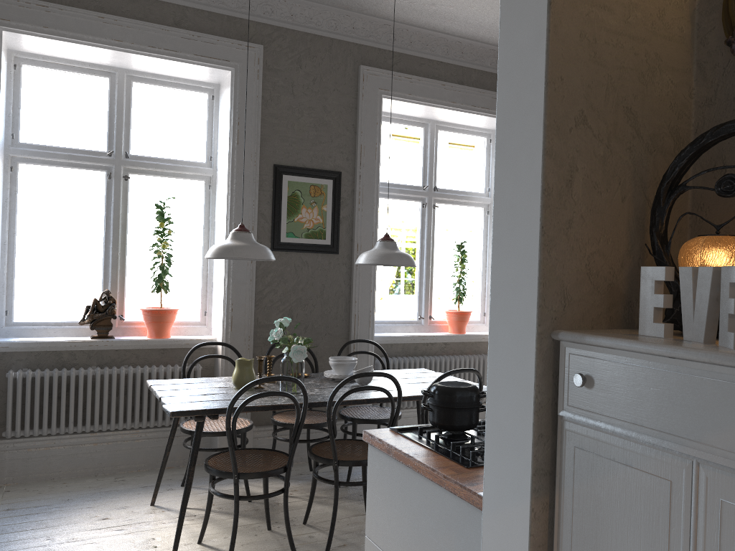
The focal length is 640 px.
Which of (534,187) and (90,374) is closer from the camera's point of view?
(534,187)

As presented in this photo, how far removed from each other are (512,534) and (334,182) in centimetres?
364

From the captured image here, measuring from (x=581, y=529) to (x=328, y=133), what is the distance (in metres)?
3.88

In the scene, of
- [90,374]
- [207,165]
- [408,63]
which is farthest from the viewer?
[408,63]

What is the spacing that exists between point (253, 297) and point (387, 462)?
2619 mm

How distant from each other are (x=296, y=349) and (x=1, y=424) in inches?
82.9

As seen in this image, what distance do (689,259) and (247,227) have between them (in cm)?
354

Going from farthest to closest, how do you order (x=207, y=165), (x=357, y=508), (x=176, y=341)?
1. (x=207, y=165)
2. (x=176, y=341)
3. (x=357, y=508)

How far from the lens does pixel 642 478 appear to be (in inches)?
45.3

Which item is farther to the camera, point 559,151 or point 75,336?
point 75,336

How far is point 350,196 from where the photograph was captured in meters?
4.81

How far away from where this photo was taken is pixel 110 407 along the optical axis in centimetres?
427

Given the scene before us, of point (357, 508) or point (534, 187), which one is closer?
point (534, 187)

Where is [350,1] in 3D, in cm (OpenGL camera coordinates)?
(-31, 192, -445)

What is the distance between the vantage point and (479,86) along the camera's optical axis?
5.33 metres

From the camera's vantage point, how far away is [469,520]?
164 centimetres

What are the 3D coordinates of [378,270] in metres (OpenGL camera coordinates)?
(-0.24, 0.07, -9.33)

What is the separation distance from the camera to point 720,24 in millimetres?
1499

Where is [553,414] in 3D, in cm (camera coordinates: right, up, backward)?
(34, -30, -137)

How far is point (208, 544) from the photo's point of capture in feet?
10.6

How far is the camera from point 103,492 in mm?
3899

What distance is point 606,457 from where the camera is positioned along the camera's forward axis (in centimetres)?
123

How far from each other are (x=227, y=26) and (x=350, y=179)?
135 cm
